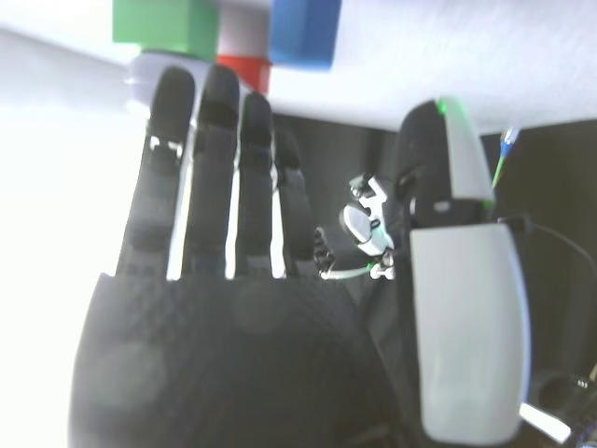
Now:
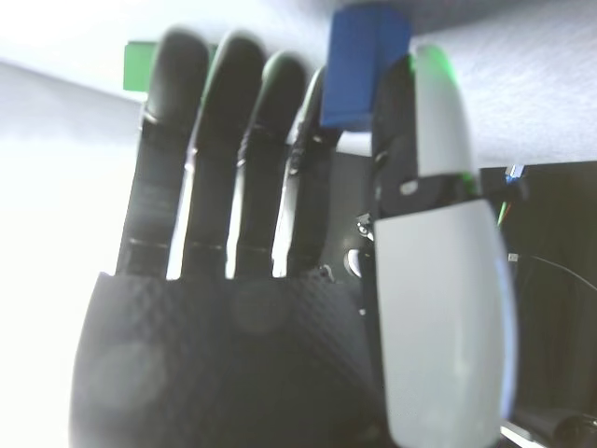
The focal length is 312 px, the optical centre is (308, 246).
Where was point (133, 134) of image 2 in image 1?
[128, 103]
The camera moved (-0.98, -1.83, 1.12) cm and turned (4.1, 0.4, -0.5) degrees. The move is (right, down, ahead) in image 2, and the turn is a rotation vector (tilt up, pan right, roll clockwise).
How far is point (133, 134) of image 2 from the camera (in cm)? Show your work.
Match in image 1: (128, 103)
Lens distortion: small
Without the rotation = (128, 103) rotated by (-4.1, -0.4, 0.5) degrees = (132, 127)
Parallax in y = 127 - 134 = -7 px, too small to triangulate
Depth by eye ~ 52.8 cm
